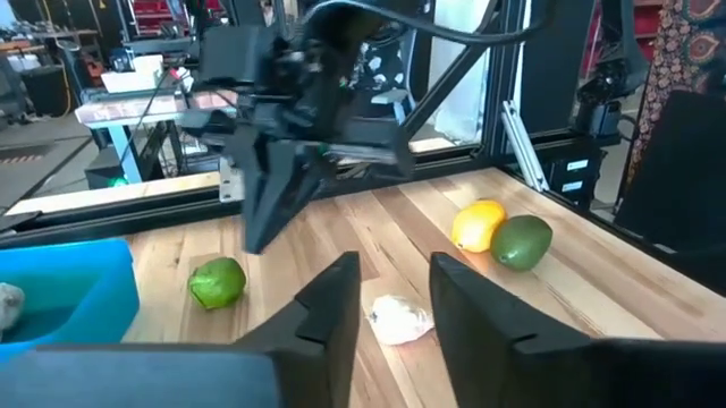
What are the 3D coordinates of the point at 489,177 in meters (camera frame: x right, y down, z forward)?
(0.200, -0.048, 0.593)

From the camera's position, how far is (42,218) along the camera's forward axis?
50.0 cm

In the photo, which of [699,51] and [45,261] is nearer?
[45,261]

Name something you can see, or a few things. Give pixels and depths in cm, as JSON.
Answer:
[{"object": "lime", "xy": [218, 281], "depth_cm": 34.2}]

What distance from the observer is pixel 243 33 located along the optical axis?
0.21 metres

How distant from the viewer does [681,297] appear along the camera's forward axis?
1.103 ft

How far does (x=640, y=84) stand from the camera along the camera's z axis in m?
0.65

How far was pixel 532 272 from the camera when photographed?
37.9cm

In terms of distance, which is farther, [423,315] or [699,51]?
[699,51]

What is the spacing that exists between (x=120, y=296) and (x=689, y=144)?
7.159 ft

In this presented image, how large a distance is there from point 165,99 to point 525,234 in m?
1.43

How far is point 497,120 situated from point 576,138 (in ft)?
0.64

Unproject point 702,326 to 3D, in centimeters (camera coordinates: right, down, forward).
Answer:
(28.4, 10.1, 30.6)

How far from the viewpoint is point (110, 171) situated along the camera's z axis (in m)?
1.74

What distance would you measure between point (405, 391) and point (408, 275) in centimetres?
13.3

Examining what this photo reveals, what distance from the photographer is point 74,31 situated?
13.245 ft

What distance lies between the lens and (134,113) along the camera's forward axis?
1362 millimetres

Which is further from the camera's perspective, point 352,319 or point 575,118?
point 575,118
